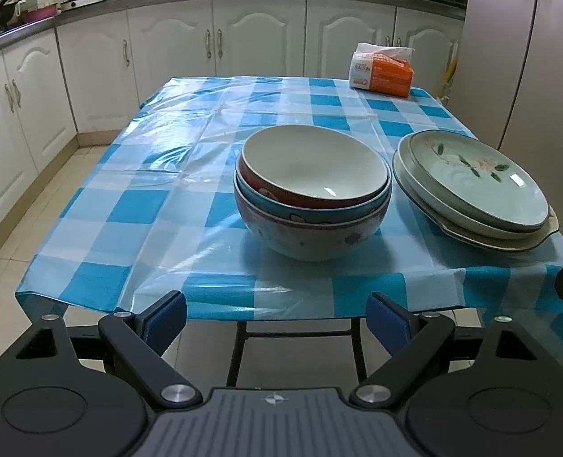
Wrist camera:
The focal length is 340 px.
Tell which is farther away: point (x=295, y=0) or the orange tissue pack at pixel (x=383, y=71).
point (x=295, y=0)

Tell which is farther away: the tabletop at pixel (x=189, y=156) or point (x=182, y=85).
point (x=182, y=85)

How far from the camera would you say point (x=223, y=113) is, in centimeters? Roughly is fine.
51

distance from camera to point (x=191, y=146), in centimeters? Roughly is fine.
42

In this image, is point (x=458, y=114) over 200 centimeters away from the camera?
Nope.

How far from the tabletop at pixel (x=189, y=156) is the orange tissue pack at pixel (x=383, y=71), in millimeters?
422

